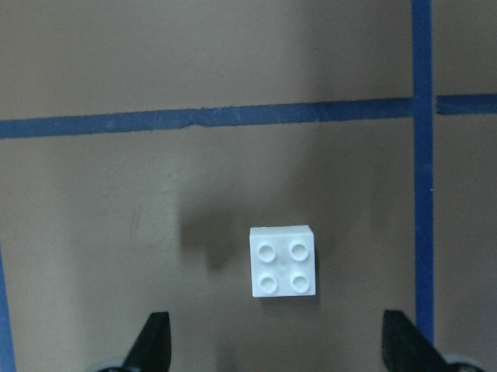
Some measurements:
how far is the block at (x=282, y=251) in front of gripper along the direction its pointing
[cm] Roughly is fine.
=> Around 2 centimetres to go.
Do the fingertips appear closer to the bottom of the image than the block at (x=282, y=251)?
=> Yes.
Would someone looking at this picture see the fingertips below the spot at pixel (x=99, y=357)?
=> No.
